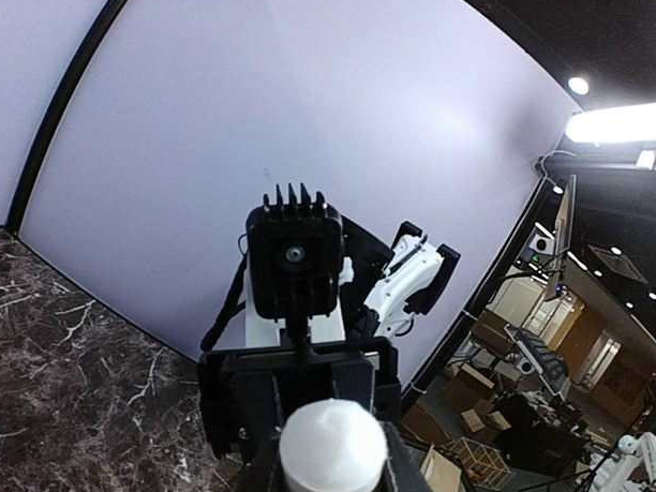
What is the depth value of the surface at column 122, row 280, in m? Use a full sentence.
The depth of the surface at column 122, row 280 is 0.708m.

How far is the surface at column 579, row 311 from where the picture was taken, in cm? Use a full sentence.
The surface at column 579, row 311 is at a depth of 502.4cm.

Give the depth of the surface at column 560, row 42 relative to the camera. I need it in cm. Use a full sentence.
Along the camera's viewing axis, the surface at column 560, row 42 is 180.1cm out.

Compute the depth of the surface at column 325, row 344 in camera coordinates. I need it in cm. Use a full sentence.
The surface at column 325, row 344 has a depth from the camera of 18.8cm.

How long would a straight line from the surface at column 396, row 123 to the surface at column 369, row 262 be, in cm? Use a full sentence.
The estimated distance from the surface at column 369, row 262 to the surface at column 396, row 123 is 50.5cm.

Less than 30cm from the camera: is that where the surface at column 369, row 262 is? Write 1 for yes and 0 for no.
1

